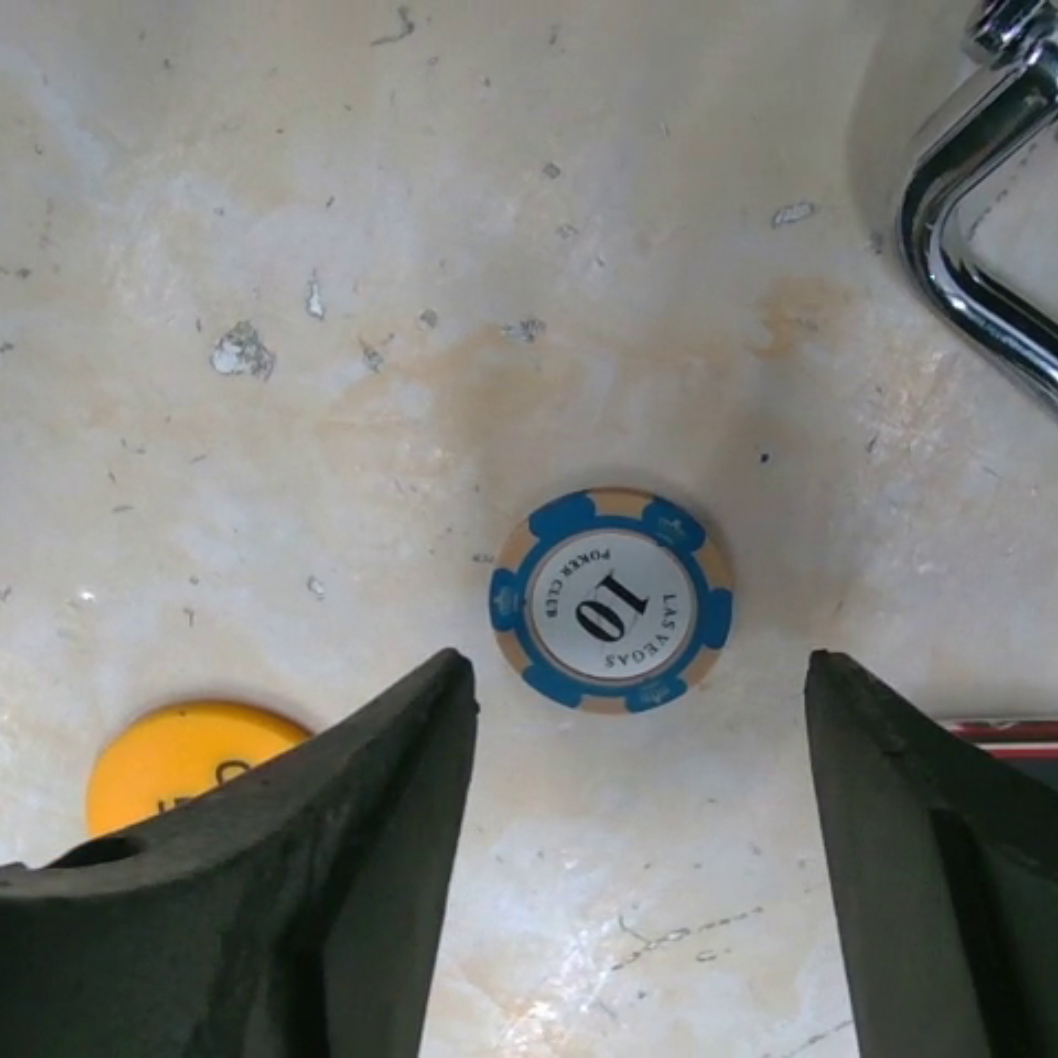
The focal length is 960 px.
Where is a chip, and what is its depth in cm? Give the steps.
Pixel: (613, 585)
Edges: (490, 601), (732, 601)
Size in pixels = 732 - 490 = 242 px
True size ≈ 4.0 cm
Distance = focal length * true size / size in pixels = 960 * 4.0 / 242 = 15.9 cm
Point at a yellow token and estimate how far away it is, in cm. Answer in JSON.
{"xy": [192, 743], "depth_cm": 16.5}
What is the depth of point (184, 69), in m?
0.131
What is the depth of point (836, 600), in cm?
15.9
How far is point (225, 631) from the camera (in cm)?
16.1
